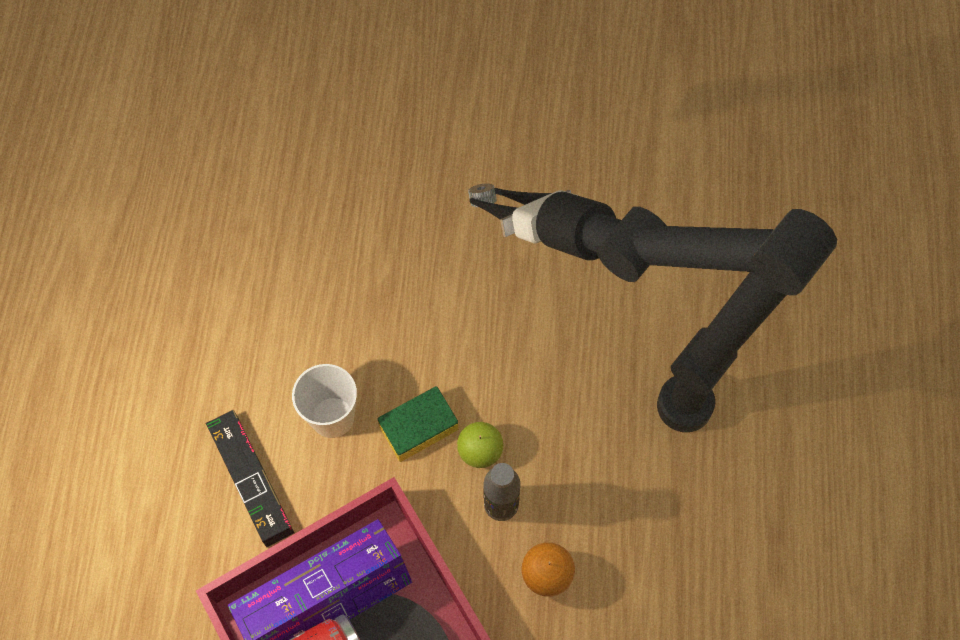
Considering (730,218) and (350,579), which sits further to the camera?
(730,218)

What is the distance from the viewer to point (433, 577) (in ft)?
5.707

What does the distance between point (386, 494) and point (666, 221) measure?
0.612 metres

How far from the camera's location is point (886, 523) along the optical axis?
1.767m

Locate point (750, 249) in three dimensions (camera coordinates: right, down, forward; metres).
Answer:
(0.283, -0.074, 1.322)

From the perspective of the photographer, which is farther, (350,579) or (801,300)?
(801,300)

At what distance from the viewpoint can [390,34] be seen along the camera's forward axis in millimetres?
2093

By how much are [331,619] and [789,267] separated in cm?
76.5

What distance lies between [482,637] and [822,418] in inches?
23.32

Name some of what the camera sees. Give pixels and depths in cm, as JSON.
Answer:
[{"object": "sponge", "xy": [418, 423], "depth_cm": 179.0}, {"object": "bottle", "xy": [501, 492], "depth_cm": 166.0}]

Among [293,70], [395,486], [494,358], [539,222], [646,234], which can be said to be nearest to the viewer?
[646,234]

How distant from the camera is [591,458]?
5.929 ft

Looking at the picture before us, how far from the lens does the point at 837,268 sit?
192.1cm

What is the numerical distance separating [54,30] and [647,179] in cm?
101.1

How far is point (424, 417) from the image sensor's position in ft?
5.883

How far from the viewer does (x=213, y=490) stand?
1.793 meters

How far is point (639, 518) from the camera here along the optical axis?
1773mm

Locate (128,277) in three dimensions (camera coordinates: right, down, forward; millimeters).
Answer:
(-535, -65, 1923)
